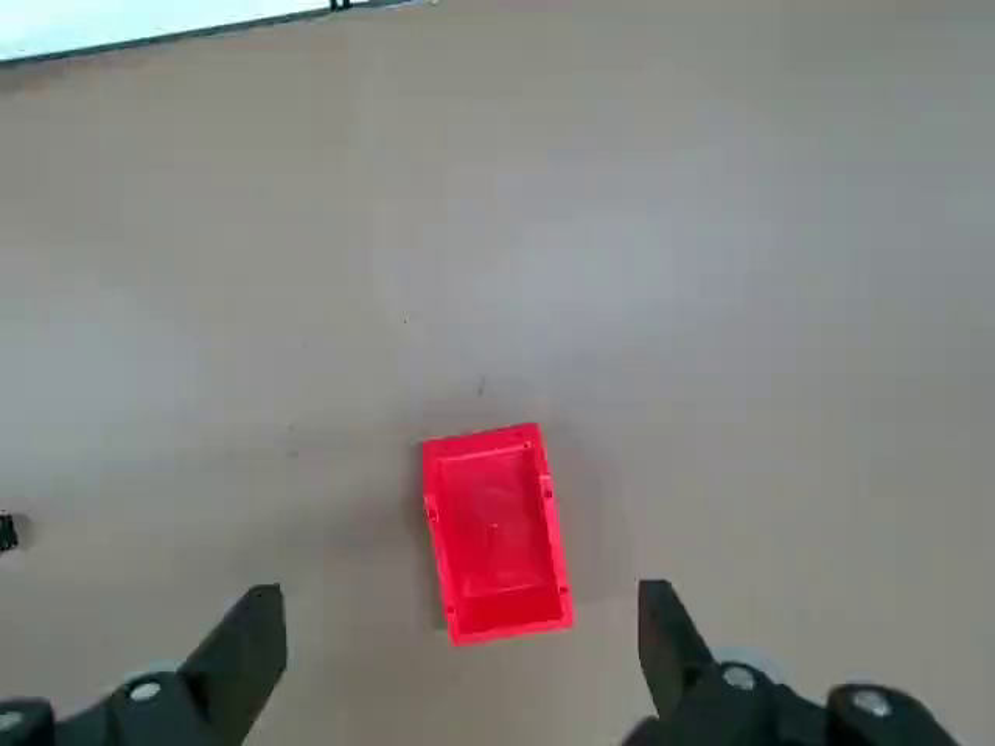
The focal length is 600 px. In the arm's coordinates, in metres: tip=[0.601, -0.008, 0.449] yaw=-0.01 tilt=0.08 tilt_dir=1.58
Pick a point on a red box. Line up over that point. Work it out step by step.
Red box: at (495, 533)
Spot straight below the gripper: (493, 413)
Gap right in the image: about -0.001 m
Gap up in the image: about -0.119 m
Image right, in the arm's axes = (cos(yaw), sin(yaw)) = (cos(-0.01), sin(-0.01)) = (1.000, -0.010)
Image up, in the arm's axes = (-sin(yaw), cos(yaw)) = (0.010, 1.000)
Move = gap right * image right + gap up * image up = -0.001 * (1.000, -0.010) + (-0.119) * (0.010, 1.000) = (-0.002, -0.119) m
Target = tip + move = (0.601, -0.008) + (-0.002, -0.119) = (0.599, -0.127) m
Distance to move = sqrt((-0.002)^2 + (-0.119)^2) = 0.119 m
Lined up already (within 0.02 m)? 0.119 >= 0.02, so no
